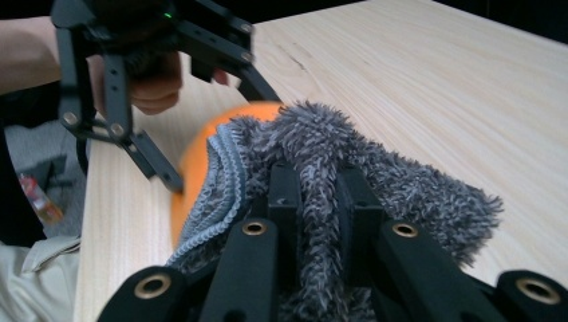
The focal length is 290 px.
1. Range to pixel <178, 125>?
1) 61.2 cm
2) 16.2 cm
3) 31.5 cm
3)
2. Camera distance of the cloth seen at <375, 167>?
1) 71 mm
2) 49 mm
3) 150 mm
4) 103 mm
4)
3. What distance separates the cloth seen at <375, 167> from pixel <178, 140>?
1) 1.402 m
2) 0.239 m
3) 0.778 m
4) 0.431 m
2)
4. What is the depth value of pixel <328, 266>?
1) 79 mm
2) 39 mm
1)
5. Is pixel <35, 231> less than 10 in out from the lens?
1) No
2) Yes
1)
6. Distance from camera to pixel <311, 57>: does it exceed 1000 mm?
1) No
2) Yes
1)
